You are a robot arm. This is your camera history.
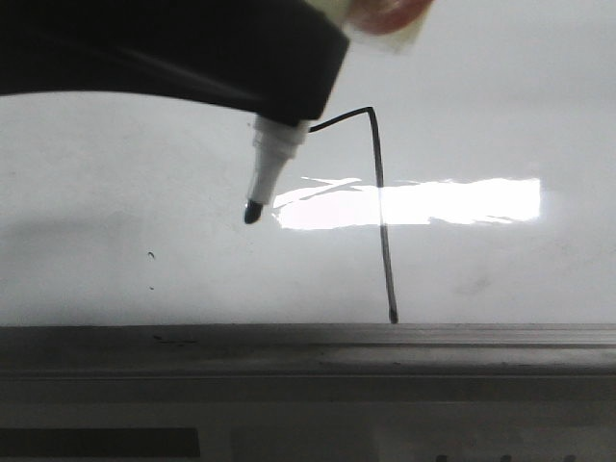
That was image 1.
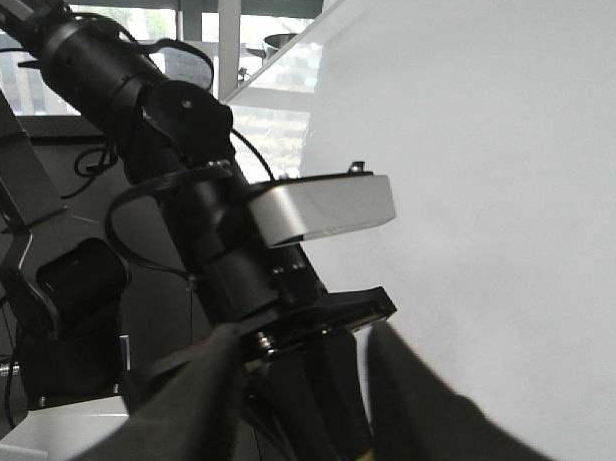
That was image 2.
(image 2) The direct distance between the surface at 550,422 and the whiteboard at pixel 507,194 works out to 0.191 metres.
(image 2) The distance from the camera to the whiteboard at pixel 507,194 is 0.426 metres.
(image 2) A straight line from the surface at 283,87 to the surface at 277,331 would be 0.644 metres long.
